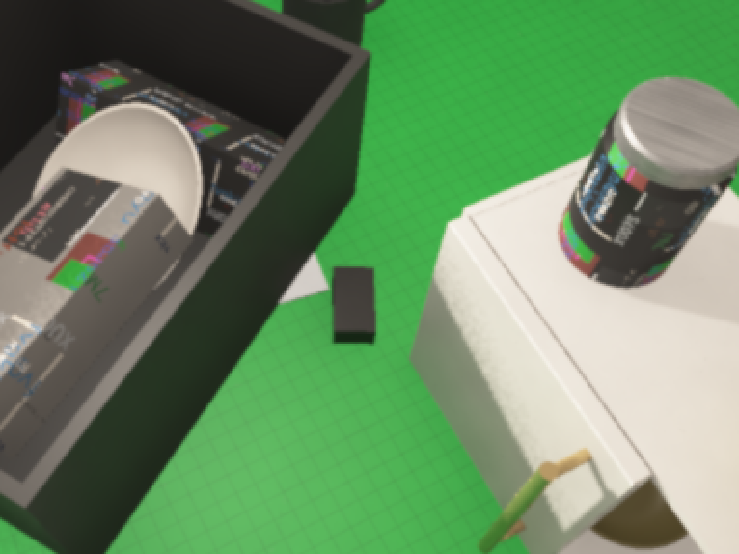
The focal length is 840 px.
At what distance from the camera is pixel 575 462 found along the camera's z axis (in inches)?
18.55

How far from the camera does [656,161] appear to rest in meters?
0.42

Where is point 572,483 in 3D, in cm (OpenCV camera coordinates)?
(12.3, 12.6, 50.9)

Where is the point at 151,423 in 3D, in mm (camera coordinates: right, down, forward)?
(-148, 100, 554)

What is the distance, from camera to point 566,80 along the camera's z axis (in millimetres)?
877

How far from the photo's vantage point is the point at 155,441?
57.6 centimetres

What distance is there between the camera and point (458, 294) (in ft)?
1.82

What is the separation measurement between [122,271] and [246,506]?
0.20 metres

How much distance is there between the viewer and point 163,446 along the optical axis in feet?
1.96

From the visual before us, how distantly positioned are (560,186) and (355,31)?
14.62 inches

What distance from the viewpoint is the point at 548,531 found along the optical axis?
1.859 ft

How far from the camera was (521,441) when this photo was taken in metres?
0.55

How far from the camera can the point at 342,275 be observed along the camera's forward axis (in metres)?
0.70

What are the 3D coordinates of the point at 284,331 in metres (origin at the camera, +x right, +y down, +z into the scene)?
(-0.071, 0.046, 0.696)
